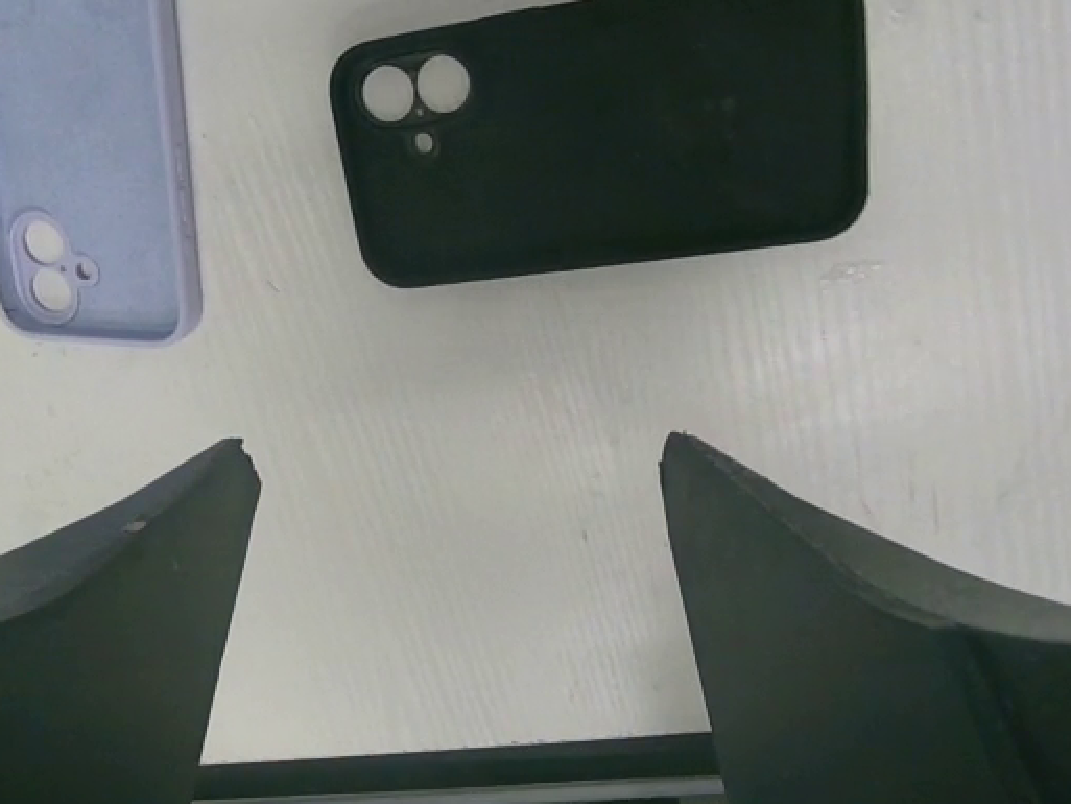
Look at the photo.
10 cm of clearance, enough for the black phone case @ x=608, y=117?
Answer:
Yes.
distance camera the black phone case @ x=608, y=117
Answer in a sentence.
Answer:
The z-distance from the camera to the black phone case @ x=608, y=117 is 24.0 cm.
